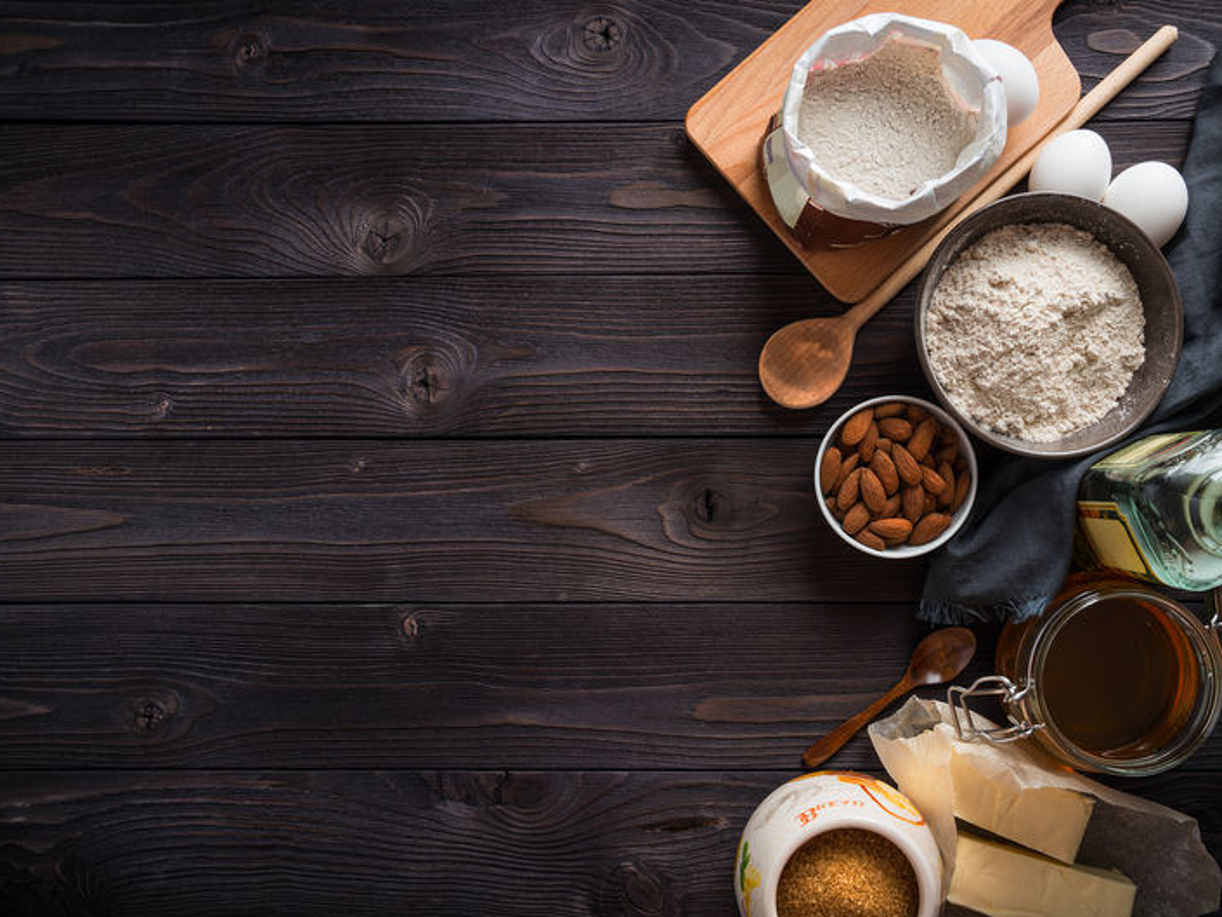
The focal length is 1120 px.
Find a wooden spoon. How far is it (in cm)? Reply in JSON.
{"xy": [831, 338], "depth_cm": 64.2}
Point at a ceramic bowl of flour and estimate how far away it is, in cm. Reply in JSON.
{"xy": [1047, 325], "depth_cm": 58.7}
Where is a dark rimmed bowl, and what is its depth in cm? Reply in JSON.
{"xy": [1151, 311], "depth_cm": 60.5}
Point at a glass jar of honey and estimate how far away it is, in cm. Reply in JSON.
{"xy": [1108, 678], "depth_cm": 59.0}
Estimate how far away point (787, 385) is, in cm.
64.5
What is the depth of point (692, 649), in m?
0.66
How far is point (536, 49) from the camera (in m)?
0.67
